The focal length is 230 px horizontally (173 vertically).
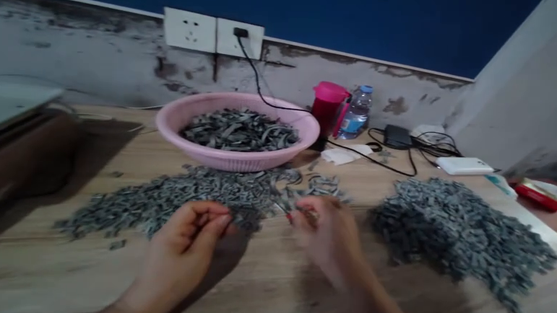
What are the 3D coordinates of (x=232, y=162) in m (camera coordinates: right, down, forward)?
(-0.077, 0.012, 0.439)

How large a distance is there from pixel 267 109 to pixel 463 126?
590 millimetres

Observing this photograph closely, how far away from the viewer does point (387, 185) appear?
0.466m

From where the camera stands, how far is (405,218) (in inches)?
14.62

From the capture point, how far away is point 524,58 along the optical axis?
1.360ft

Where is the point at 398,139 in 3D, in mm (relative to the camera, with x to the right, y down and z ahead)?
(340, -61, 593)

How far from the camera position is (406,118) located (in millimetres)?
664

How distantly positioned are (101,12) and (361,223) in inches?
25.78

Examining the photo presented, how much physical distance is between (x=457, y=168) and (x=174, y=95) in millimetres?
744

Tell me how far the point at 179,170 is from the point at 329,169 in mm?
281

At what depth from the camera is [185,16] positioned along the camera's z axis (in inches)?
16.40

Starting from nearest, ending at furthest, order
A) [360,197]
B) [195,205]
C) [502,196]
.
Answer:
1. [195,205]
2. [360,197]
3. [502,196]

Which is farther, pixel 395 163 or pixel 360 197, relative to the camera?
pixel 395 163

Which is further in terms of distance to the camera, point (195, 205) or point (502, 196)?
point (502, 196)

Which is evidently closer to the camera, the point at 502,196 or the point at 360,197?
the point at 360,197

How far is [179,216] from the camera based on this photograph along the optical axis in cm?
26.7

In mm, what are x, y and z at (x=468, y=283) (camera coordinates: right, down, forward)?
(272, 241, 314)

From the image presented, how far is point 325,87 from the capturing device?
0.477 meters

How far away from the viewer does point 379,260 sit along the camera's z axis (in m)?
0.336

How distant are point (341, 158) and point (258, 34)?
39.7 cm

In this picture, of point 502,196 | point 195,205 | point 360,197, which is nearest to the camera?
point 195,205

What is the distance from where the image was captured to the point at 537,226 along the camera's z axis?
414 millimetres

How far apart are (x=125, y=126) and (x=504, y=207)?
0.844m
